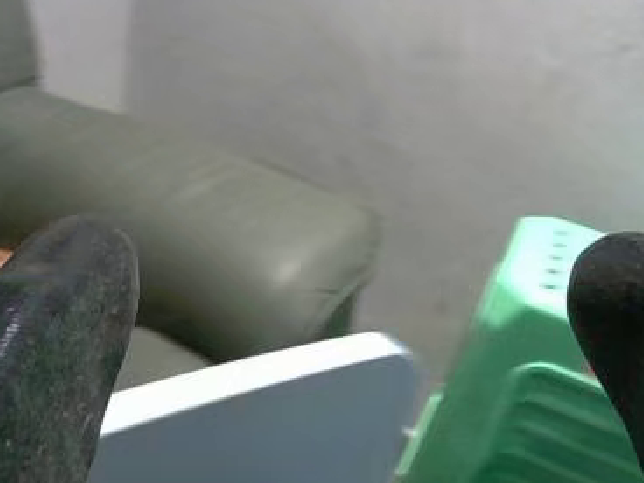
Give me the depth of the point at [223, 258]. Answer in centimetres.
80.1 cm
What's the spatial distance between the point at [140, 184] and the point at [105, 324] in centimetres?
77.0 cm
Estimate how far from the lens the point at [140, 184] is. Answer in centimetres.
83.2 cm
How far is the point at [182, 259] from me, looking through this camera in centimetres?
80.4 cm
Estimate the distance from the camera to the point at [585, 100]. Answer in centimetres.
95.1 cm
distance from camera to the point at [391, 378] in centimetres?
48.5 cm
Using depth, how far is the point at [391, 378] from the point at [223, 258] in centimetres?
36.1 cm
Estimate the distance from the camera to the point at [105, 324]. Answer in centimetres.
8.8 cm
